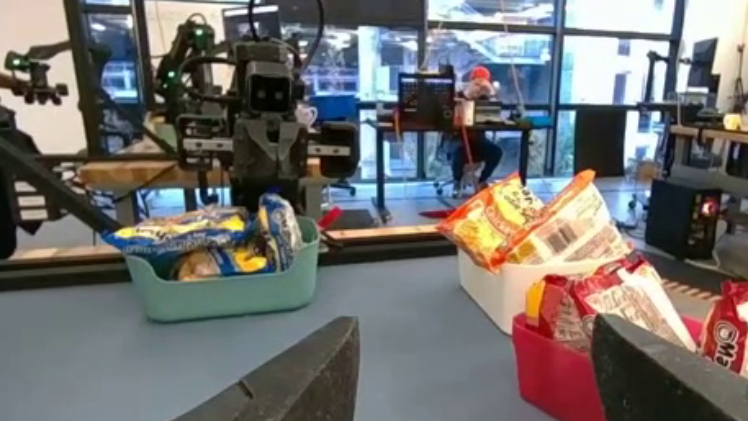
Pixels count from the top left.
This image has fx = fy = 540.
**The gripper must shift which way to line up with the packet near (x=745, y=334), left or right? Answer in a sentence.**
From the hand's current position, the packet near (x=745, y=334) is to the right.

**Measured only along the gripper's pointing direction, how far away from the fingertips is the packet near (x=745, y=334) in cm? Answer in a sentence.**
Moving straight along its axis, the tool tip reaches the level of the packet near (x=745, y=334) after 16.9 cm.

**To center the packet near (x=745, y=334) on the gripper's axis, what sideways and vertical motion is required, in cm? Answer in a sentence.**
In the gripper frame, pointing the fingers straight at the packet near (x=745, y=334) calls for a shift of 16.3 cm right and 9.2 cm down.

